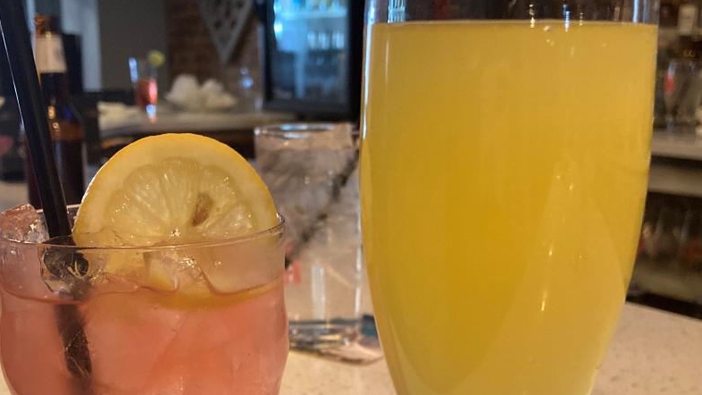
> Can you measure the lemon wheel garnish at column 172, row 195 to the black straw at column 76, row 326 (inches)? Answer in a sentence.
The distance from the lemon wheel garnish at column 172, row 195 to the black straw at column 76, row 326 is 1.7 in.
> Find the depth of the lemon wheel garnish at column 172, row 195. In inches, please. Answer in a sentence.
From where the picture was taken, the lemon wheel garnish at column 172, row 195 is about 14.4 in away.
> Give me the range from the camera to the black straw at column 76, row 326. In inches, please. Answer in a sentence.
Looking through the camera, the black straw at column 76, row 326 is about 13.9 in away.
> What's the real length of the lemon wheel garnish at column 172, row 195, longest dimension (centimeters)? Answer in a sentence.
At full length, the lemon wheel garnish at column 172, row 195 measures close to 5.0 cm.
